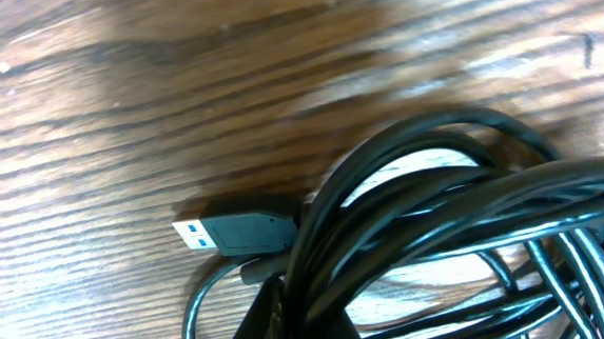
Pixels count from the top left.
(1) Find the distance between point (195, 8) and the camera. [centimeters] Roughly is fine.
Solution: 8 cm
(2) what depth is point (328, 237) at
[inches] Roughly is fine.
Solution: 3 in
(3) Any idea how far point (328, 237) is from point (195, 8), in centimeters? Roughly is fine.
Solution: 6 cm
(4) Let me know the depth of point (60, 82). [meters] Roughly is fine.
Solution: 0.08 m
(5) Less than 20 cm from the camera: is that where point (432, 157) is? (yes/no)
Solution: Yes
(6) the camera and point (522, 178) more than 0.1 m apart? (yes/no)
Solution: No
